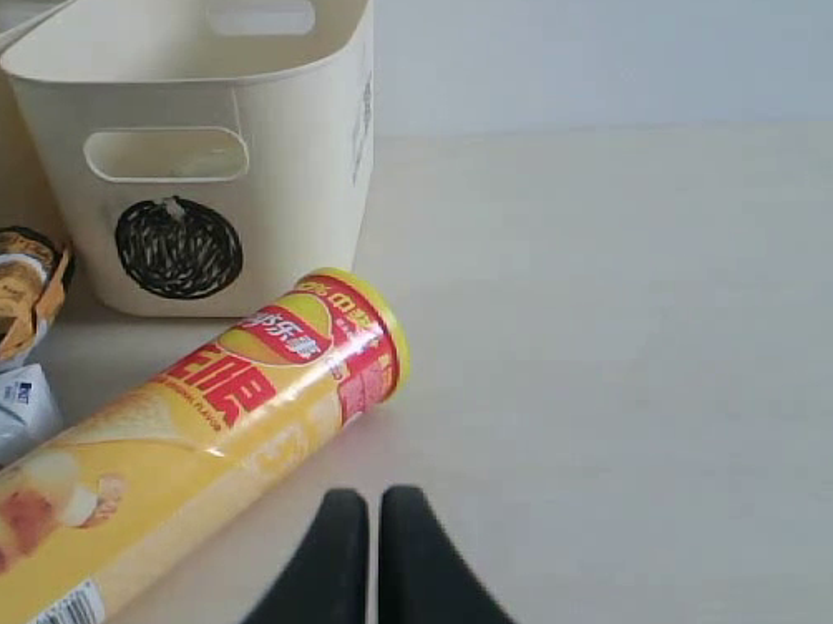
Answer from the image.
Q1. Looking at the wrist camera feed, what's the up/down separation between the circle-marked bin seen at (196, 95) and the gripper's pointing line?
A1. Looks like 1.6 inches up.

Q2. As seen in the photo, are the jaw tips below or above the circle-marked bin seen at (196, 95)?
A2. In the photo, the jaw tips are below the circle-marked bin seen at (196, 95).

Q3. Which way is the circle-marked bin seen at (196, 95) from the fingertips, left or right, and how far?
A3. It comes to 3.1 inches to the left.

